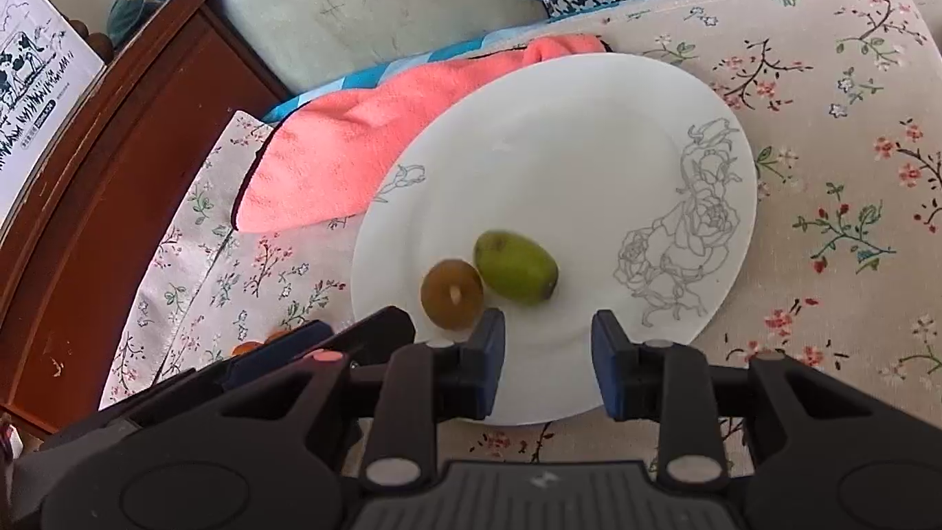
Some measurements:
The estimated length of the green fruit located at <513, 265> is 38 mm.
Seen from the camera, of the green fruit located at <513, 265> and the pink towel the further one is the pink towel.
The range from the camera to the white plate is 249 mm.
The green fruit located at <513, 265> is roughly 27 mm across.
